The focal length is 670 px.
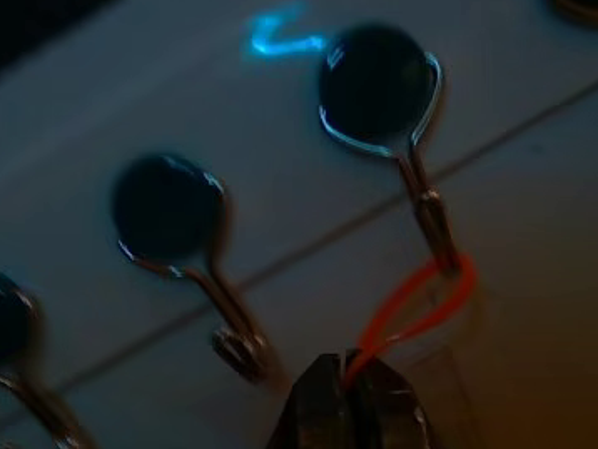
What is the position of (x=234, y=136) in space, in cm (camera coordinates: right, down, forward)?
(-1.3, -1.7, 13.4)

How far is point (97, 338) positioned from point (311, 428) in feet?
0.222

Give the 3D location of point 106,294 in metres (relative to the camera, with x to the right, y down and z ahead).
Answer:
(-0.040, 0.015, 0.137)

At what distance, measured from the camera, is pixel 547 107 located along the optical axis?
0.126 meters

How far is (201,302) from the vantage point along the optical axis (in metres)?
0.135

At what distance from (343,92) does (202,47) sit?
2.9 cm

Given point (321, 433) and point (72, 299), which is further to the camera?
point (72, 299)

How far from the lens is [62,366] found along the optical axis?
5.44 inches

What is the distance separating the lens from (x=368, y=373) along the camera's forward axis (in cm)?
9.5

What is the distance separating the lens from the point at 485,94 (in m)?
0.127

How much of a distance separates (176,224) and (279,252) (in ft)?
0.071

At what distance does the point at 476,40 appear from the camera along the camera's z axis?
4.99 inches

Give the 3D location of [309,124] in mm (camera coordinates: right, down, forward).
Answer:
(2, -19, 132)

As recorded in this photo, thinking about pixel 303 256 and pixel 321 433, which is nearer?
pixel 321 433

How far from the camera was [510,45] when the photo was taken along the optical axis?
126 millimetres

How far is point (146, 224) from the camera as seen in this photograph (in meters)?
0.135

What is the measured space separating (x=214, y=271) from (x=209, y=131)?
0.028 metres

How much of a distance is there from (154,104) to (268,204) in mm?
31

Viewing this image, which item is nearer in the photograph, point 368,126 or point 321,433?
point 321,433

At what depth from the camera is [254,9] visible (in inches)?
5.28

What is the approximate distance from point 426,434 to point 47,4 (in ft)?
0.377
